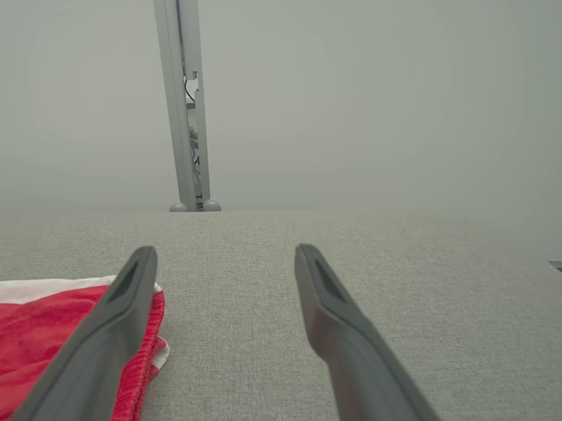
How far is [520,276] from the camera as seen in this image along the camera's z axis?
0.348 meters

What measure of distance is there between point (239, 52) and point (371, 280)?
0.485 metres

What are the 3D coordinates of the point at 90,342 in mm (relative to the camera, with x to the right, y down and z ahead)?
(-39, 28, 65)

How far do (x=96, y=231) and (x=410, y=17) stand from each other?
610mm

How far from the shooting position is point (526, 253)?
1.280 feet

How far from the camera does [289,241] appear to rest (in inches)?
14.62

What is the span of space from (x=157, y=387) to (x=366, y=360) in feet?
0.586

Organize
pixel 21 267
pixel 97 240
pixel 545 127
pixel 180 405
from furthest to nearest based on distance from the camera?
pixel 545 127
pixel 97 240
pixel 21 267
pixel 180 405

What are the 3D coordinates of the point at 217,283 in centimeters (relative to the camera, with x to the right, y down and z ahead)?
(-5.6, 6.4, 29.5)

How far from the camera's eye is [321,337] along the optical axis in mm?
85

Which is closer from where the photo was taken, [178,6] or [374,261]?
[374,261]

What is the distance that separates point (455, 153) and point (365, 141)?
0.596 feet

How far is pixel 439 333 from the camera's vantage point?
26.8cm

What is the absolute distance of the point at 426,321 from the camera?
10.97 inches

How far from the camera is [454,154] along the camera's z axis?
74.3 cm

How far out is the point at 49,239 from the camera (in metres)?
0.344

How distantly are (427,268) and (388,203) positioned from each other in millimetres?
448

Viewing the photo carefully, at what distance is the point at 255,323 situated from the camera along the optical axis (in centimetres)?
25.8

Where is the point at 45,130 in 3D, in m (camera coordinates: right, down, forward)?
(-0.466, -0.162, 0.617)

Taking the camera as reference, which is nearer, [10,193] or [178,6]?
[178,6]

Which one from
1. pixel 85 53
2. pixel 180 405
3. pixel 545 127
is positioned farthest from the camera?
pixel 545 127

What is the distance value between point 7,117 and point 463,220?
789mm

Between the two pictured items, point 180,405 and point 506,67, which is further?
point 506,67
